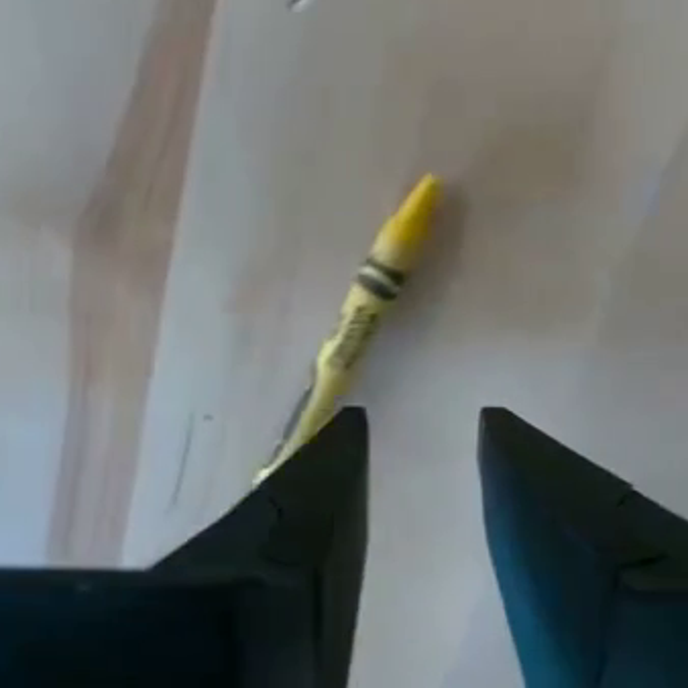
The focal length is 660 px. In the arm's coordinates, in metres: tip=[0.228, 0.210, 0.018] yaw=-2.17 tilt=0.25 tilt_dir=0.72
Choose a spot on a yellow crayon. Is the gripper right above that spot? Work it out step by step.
Yellow crayon: at (377, 296)
Where the gripper would land: (453, 382)
Error right in the image ~ -0.016 m
Error up in the image ~ 0.018 m
Image right, in the arm's axes = (cos(yaw), sin(yaw)) = (cos(-2.17), sin(-2.17)) = (-0.564, -0.826)
Image up, in the arm's axes = (-sin(yaw), cos(yaw)) = (0.826, -0.564)
Move = error right * image right + error up * image up = -0.016 * (-0.564, -0.826) + 0.018 * (0.826, -0.564) = (0.024, 0.003) m
Target = tip + move = (0.228, 0.210) + (0.024, 0.003) = (0.252, 0.213) m
Length of the move = sqrt(0.024**2 + 0.003**2) = 0.024 m
Lined up (within 0.02 m)? 0.024 >= 0.02, so no
